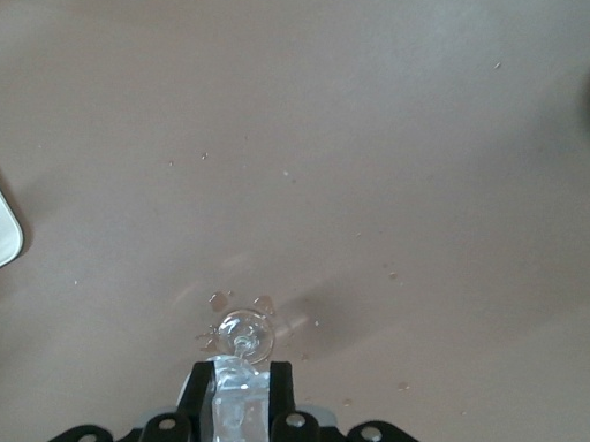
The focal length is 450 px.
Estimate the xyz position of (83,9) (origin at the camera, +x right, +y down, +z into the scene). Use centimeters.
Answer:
(-23.7, -23.7, 48.4)

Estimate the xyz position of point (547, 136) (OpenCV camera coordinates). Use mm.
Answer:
(269, -90, 488)

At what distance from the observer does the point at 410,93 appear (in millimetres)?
487

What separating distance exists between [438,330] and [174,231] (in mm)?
329

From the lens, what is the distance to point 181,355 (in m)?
0.542

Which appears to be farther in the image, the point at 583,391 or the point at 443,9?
the point at 583,391

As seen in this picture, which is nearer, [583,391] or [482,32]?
[482,32]

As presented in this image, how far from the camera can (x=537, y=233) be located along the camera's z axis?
50.4cm

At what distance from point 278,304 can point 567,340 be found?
1.094 feet

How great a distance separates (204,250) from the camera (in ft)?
1.710

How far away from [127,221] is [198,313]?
140 mm

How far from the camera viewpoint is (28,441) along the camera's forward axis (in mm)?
569

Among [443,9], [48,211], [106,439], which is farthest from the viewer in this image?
[48,211]

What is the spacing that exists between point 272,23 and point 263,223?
22.0cm

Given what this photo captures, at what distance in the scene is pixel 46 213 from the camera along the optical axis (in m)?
0.521

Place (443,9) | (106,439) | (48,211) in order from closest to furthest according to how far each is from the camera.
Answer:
(106,439) → (443,9) → (48,211)

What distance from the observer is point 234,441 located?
171 millimetres

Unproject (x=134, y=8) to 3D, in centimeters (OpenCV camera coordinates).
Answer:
(-17.8, -23.5, 48.2)

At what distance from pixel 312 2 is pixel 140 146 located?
0.248 metres

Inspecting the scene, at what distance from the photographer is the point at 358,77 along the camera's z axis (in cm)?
48.6

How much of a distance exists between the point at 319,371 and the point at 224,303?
0.465 feet

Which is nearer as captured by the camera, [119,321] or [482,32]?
[482,32]

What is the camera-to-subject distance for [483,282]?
1.690 ft
